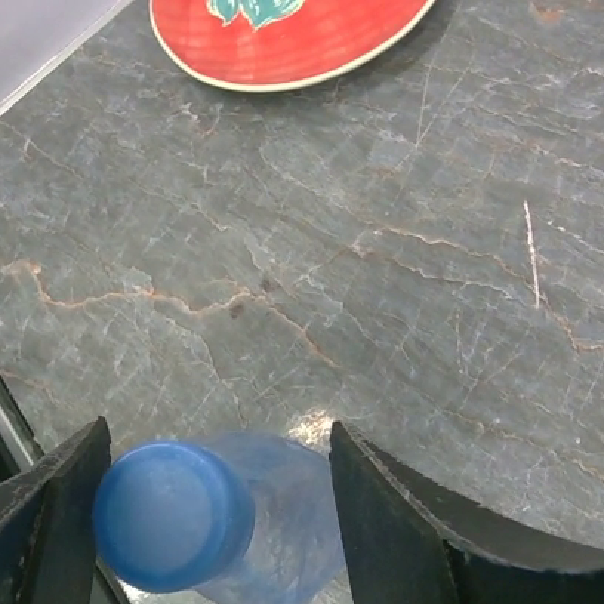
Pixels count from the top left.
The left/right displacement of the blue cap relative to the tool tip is 1.0 centimetres to the left.
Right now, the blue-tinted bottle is 3.2 centimetres from the gripper tips.
